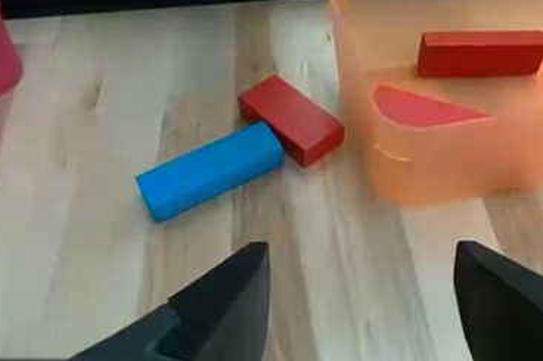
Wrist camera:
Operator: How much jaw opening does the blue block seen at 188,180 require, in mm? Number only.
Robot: 28
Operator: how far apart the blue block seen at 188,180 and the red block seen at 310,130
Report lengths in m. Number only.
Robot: 0.07
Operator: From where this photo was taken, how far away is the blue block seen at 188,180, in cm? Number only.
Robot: 25
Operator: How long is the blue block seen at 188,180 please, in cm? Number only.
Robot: 8
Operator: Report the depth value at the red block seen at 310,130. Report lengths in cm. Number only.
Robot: 27
